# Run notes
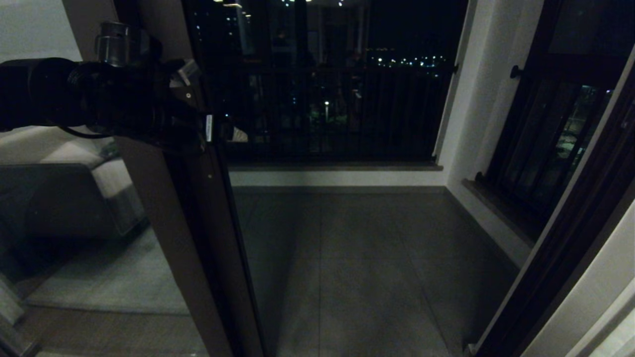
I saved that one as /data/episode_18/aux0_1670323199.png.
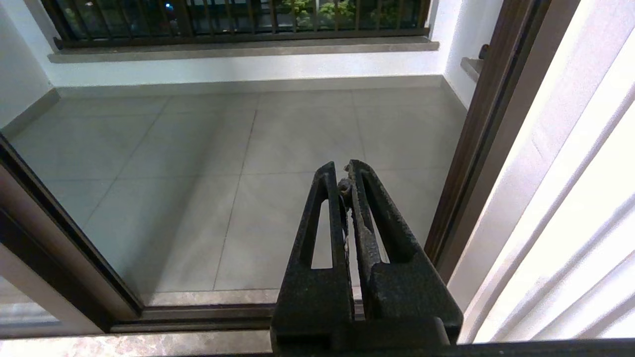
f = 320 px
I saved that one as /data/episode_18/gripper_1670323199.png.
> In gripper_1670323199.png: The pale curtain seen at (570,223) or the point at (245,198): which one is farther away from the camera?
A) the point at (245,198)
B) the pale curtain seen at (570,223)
A) the point at (245,198)
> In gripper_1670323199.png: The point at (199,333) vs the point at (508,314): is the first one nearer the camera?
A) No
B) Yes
A) No
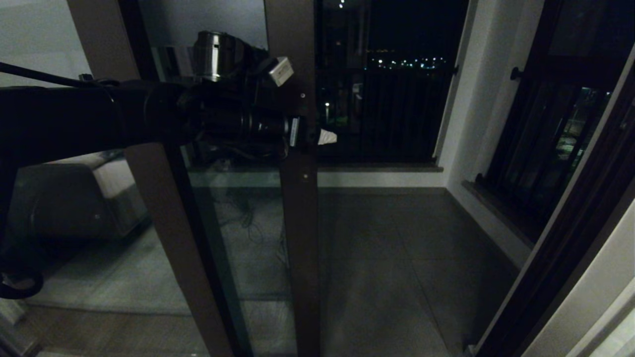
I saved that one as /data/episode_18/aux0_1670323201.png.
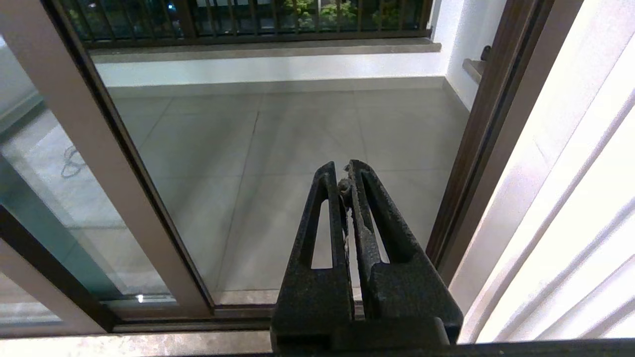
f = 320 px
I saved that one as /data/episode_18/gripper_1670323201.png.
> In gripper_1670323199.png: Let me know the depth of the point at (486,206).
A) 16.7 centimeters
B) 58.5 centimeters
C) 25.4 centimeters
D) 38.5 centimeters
B) 58.5 centimeters
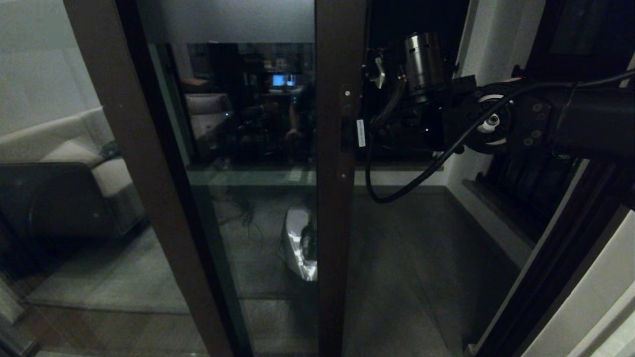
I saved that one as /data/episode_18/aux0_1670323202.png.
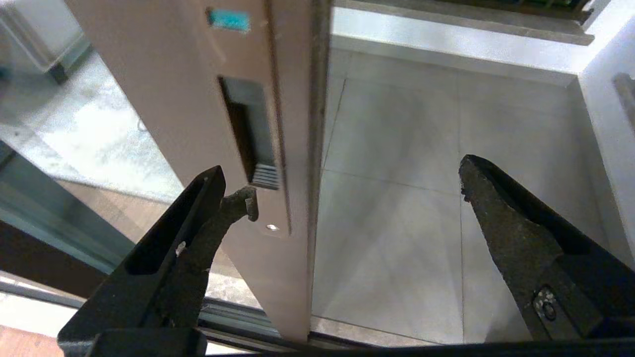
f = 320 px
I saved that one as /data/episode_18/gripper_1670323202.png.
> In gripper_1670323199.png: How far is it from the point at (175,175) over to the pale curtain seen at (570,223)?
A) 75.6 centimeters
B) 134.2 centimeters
B) 134.2 centimeters
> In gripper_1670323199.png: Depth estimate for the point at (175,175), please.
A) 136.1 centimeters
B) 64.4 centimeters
A) 136.1 centimeters
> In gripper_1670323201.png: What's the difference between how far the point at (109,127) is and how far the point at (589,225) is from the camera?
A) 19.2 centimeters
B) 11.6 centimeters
B) 11.6 centimeters
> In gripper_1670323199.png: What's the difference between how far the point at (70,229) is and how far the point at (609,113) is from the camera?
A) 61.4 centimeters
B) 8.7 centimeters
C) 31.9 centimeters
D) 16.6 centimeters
C) 31.9 centimeters
